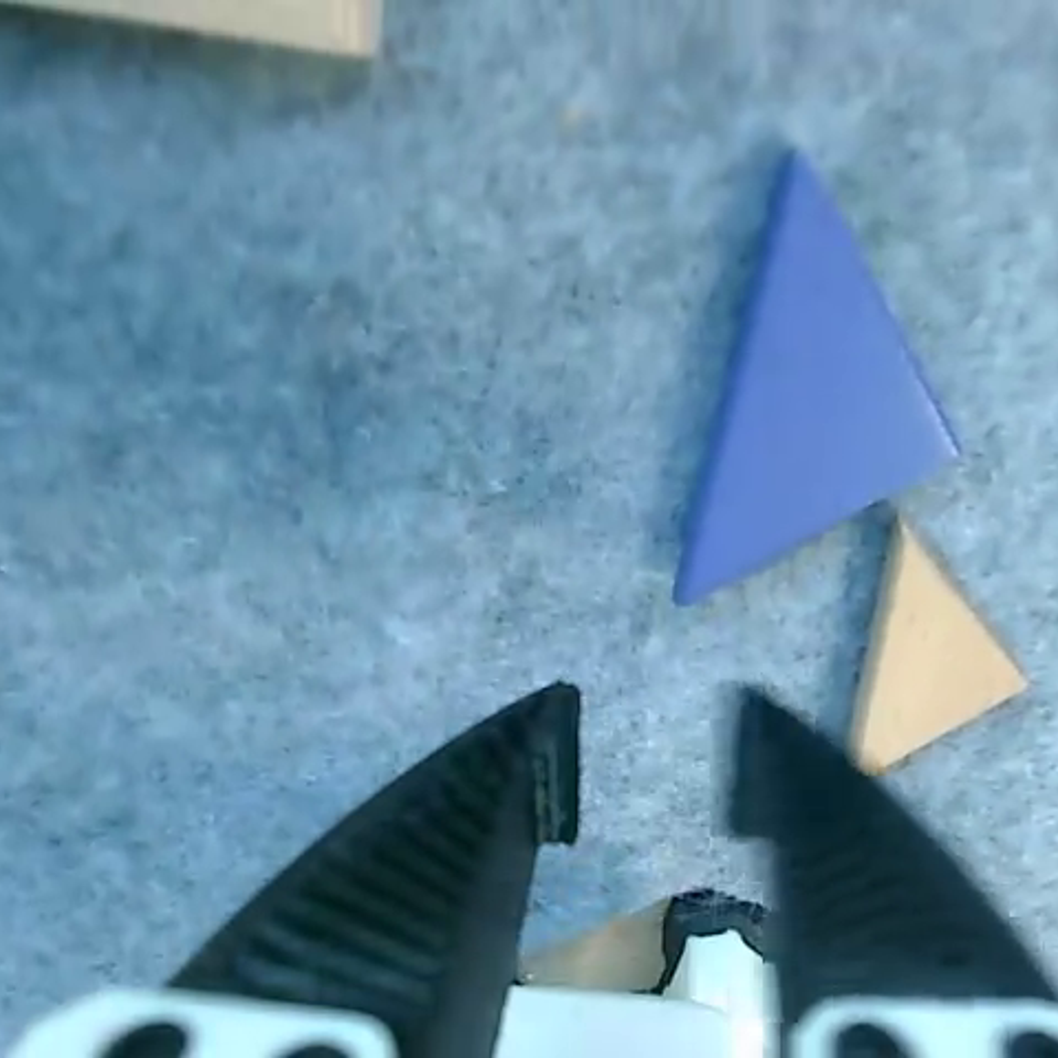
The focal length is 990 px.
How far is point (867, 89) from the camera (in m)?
0.129
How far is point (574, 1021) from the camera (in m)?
0.156
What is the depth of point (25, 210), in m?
0.140
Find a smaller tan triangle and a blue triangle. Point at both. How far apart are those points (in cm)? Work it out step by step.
Smaller tan triangle: pixel (937, 671), depth ≈ 15.5 cm
Blue triangle: pixel (829, 428), depth ≈ 14.1 cm
Gap across the image ≈ 4.1 cm
Depth gap = 15.5 − 14.1 = 1.4 cm
Total distance = √(gap across the image² + depth gap²) = √(4.1² + 1.4²) = 4.3 cm
